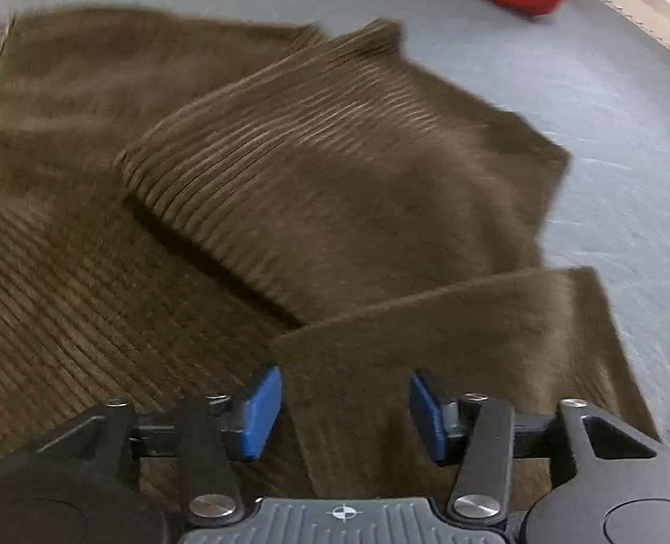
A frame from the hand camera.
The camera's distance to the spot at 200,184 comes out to 0.226 meters.
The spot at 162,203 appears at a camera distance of 0.220 meters.
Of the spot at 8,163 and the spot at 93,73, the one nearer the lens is the spot at 8,163.
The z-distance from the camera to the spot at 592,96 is 0.519 meters.
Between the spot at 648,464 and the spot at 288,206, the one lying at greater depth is the spot at 288,206.
